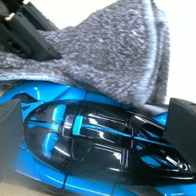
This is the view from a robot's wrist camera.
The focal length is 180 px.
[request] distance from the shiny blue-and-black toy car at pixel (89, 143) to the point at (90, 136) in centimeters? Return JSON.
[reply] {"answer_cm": 0.4}
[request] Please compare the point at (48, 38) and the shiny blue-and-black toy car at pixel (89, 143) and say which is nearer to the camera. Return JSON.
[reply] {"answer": "shiny blue-and-black toy car at pixel (89, 143)"}
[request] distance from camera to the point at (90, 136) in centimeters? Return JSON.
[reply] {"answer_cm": 9.1}
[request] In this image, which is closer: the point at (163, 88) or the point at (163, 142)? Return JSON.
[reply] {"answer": "point at (163, 142)"}
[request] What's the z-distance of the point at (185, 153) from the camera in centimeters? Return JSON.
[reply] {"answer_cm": 7.8}
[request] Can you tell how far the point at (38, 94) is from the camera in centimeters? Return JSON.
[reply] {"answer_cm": 11.3}
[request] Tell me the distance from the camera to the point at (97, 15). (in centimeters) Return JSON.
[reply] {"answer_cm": 12.0}
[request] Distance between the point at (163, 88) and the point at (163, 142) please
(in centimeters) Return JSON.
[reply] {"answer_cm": 3.8}
